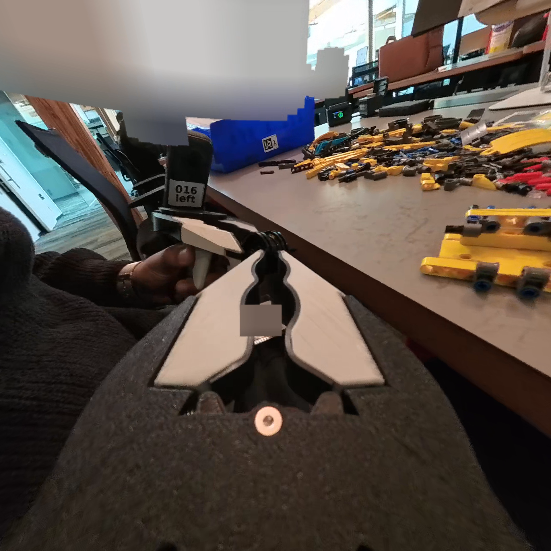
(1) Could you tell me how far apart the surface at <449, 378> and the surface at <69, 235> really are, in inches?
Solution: Approximately 195 in.
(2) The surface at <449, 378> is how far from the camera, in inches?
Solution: Approximately 5 in.
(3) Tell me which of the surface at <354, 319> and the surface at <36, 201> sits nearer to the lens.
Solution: The surface at <354, 319>.
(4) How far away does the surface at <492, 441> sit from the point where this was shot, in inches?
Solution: Approximately 7 in.
